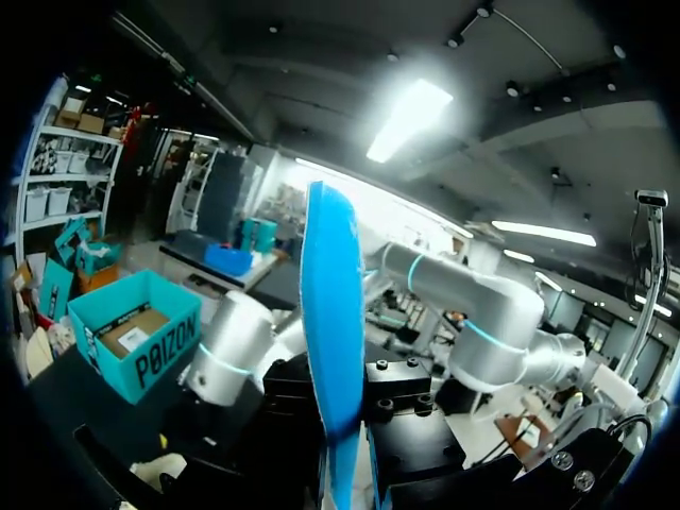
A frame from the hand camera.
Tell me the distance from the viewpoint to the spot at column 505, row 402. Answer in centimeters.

191.8 centimeters

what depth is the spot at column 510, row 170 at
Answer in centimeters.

221.2 centimeters

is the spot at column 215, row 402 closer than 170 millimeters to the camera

no

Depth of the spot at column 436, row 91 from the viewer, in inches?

48.4 inches

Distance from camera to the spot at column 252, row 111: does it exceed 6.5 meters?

no

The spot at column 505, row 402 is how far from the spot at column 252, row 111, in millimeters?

6284 millimeters

